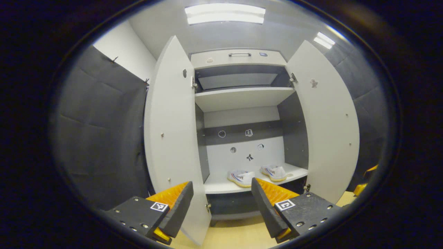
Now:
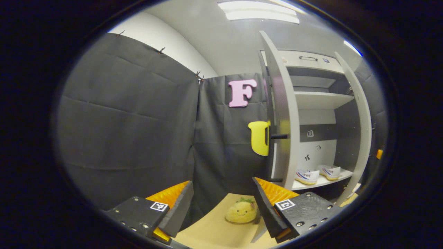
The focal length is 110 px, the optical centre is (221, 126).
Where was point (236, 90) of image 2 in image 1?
hidden
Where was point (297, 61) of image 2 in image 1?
[226, 59]
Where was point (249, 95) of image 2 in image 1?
hidden
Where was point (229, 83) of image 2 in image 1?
hidden
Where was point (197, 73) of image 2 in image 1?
[146, 80]
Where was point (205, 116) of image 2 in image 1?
hidden
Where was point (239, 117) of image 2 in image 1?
hidden
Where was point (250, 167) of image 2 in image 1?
hidden
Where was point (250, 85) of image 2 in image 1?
hidden
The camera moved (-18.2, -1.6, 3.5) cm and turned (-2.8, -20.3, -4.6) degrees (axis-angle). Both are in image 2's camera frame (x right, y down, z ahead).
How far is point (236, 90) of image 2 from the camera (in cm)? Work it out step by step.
In image 1: hidden, so can't triangulate
Depth ≈ 112.4 cm
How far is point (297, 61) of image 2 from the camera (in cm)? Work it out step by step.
In image 1: (226, 59)
Lens distortion: too large to triangulate
Depth ≈ 35.9 cm
